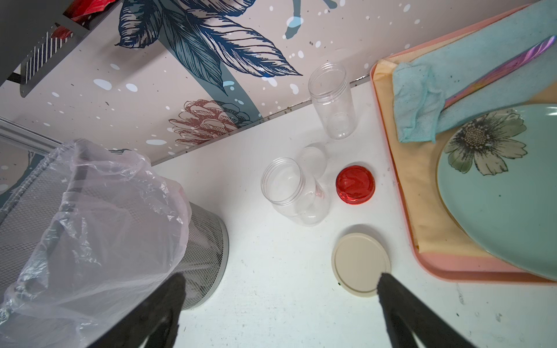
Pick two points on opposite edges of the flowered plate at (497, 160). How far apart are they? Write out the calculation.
Real span ≈ 18.1 cm
Edge pixels: (496, 111), (496, 256)
Apparent span = 256 − 111 = 145 px
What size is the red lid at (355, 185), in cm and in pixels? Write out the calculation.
Real span ≈ 6.3 cm
Edge pixels: (351, 165), (359, 203)
Apparent span = √((359 − 351)² + (203 − 165)²) = 39 px
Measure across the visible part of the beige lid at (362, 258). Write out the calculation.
Real span ≈ 8.0 cm
Edge pixels: (344, 288), (375, 239)
Apparent span = √((375 − 344)² + (288 − 239)²) = 58 px
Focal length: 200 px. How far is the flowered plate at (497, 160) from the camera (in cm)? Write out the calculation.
Distance from the camera = focal length × real span / apparent span = 200 × 18.1 / 145 = 25.0 cm
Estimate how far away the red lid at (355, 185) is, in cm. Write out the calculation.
Distance from the camera = focal length × real span / apparent span = 200 × 6.3 / 39 = 32.3 cm
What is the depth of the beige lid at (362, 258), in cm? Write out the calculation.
Distance from the camera = focal length × real span / apparent span = 200 × 8.0 / 58 = 27.6 cm
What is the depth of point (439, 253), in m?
0.252
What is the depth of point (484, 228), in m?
0.236
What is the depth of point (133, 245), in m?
0.218
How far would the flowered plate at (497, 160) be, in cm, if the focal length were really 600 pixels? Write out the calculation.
Distance from the camera = focal length × real span / apparent span = 600 × 18.1 / 145 = 74.9 cm
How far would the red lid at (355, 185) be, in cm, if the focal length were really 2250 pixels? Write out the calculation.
Distance from the camera = focal length × real span / apparent span = 2250 × 6.3 / 39 = 363.5 cm
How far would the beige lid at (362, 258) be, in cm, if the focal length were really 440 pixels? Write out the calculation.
Distance from the camera = focal length × real span / apparent span = 440 × 8.0 / 58 = 60.7 cm
